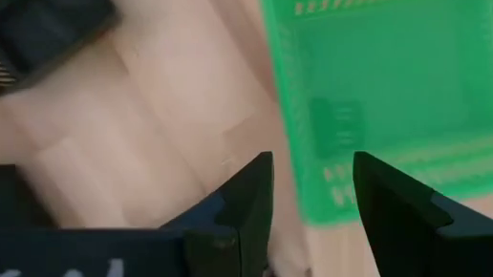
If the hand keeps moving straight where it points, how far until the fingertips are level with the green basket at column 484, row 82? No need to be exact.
The green basket at column 484, row 82 is 10 cm ahead.

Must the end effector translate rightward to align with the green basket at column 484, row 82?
yep

